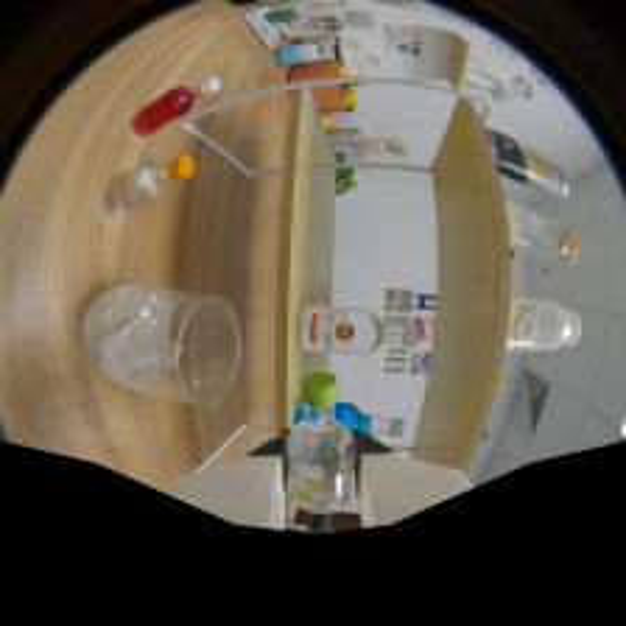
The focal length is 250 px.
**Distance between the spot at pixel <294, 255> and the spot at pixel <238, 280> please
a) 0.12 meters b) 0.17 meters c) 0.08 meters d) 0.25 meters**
d

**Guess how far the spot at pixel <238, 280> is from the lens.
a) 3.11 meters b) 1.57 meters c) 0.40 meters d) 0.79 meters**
c

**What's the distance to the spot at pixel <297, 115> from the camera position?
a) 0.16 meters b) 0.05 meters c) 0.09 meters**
a

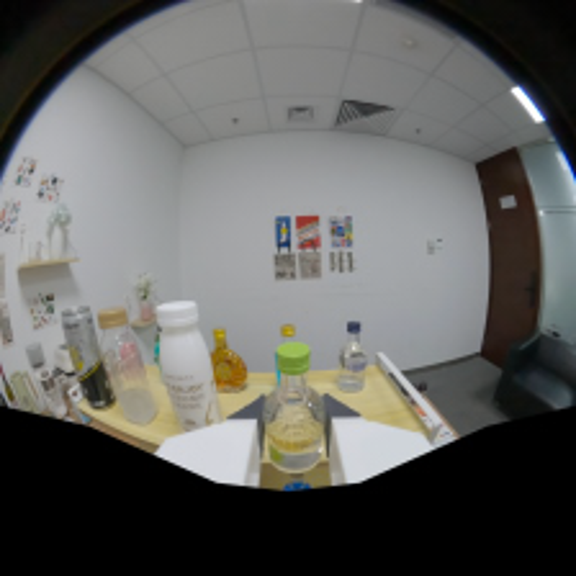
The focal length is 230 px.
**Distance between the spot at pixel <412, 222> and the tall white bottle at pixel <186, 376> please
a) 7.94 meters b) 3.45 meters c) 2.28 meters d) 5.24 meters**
c

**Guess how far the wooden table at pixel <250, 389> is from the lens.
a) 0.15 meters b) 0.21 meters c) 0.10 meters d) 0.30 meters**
d

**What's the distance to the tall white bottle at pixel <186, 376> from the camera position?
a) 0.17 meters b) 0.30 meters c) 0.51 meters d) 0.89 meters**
a

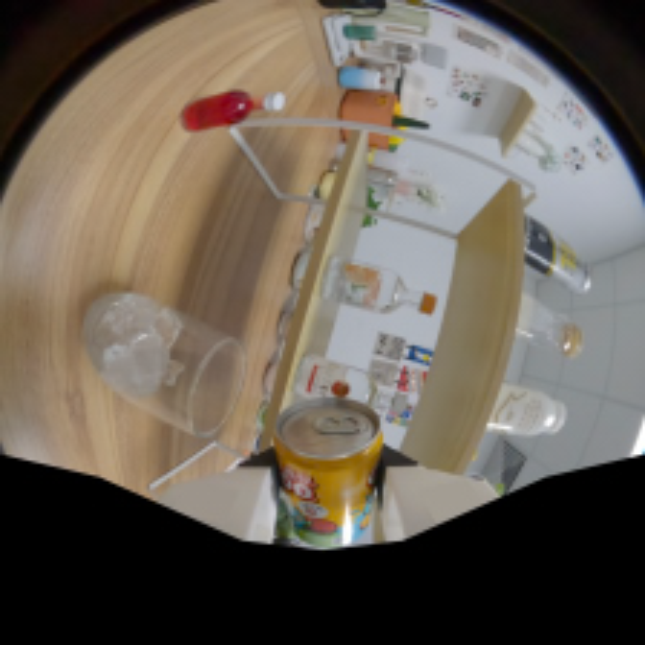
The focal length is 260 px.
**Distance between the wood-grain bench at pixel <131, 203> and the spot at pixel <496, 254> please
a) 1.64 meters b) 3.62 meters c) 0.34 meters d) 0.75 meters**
c

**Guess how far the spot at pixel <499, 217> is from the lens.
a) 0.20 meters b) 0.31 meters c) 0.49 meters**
a

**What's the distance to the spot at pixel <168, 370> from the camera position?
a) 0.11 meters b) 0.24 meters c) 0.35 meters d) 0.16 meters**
a

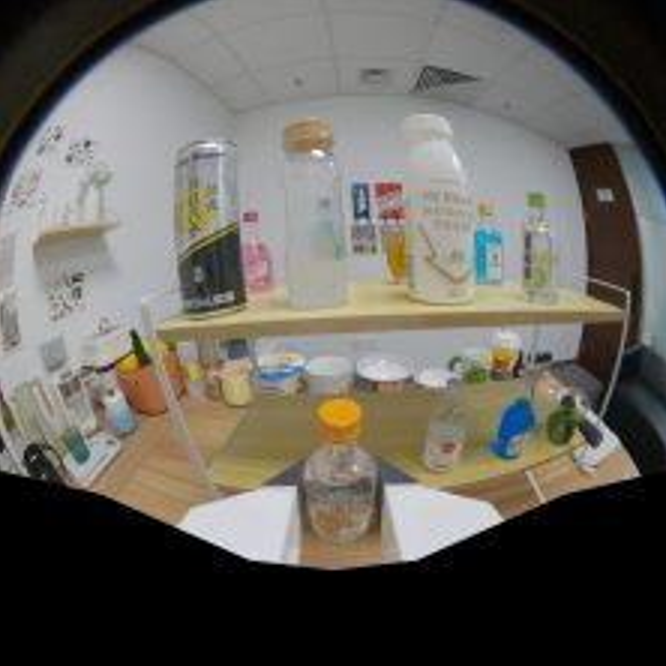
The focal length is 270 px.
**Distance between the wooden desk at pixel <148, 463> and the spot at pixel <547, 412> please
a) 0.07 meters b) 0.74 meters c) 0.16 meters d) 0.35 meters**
b

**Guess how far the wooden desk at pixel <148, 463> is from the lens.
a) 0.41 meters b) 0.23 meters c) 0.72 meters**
a

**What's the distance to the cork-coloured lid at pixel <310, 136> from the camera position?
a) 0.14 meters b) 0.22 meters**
a

